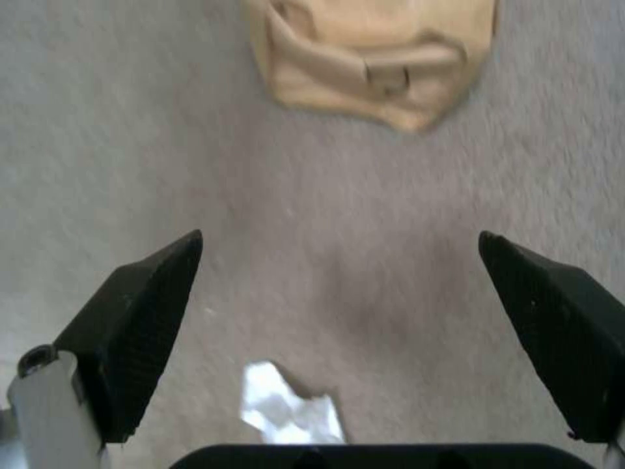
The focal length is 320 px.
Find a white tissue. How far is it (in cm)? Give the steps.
Position in the image: (290, 411)
Opposite edges: (241, 402), (334, 402)
Size in the image = 334 - 241 = 93 px
Real size ~ 6.9 cm
Distance = focal length * real size / size in the image = 320 * 6.9 / 93 = 23.7 cm
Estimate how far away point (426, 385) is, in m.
0.230
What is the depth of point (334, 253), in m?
0.246
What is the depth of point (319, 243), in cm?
24.8
